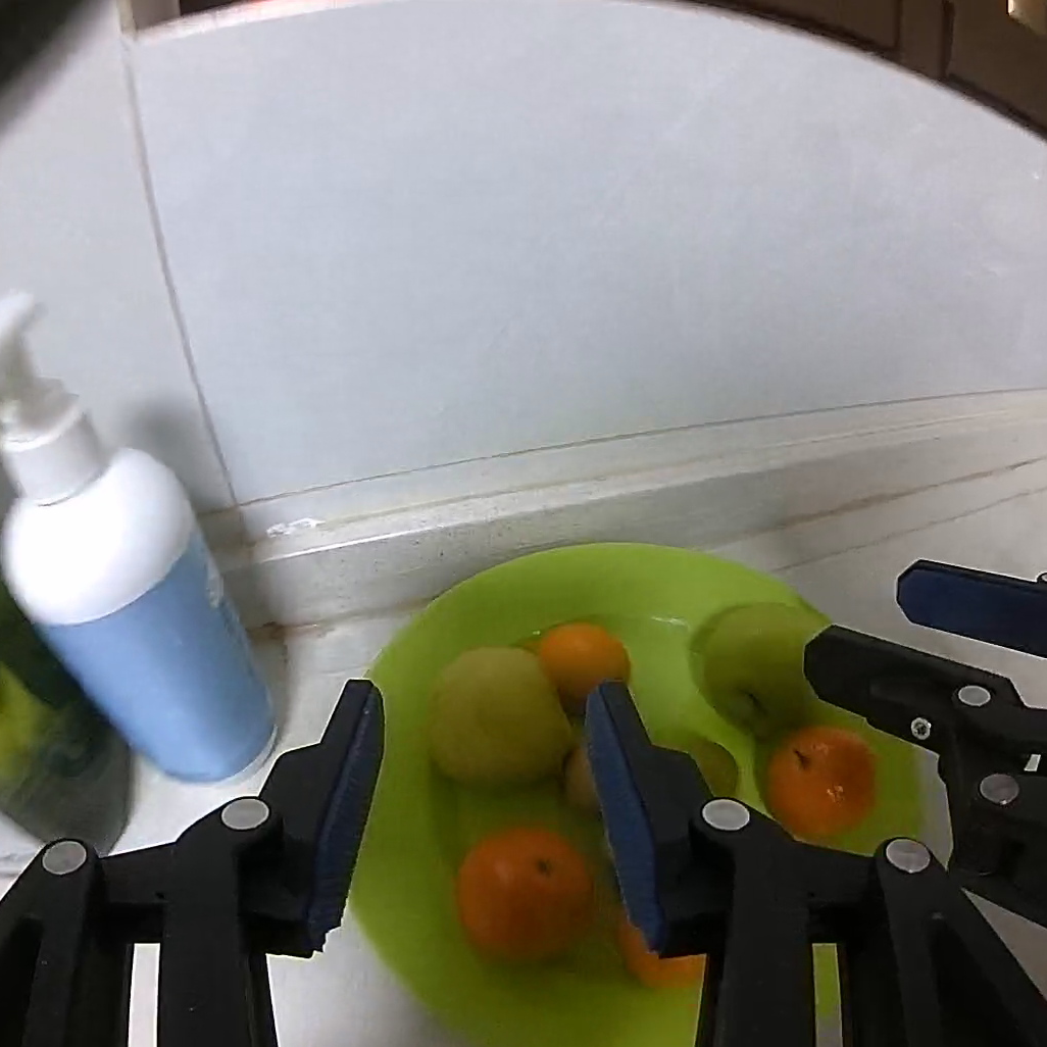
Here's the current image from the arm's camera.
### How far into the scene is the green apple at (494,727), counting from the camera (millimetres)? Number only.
190

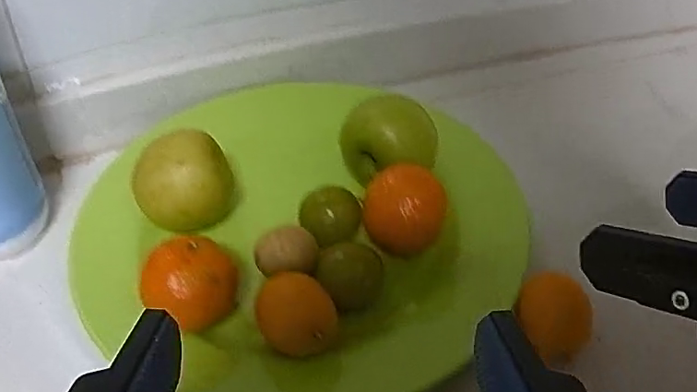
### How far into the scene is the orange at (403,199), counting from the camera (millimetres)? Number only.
241

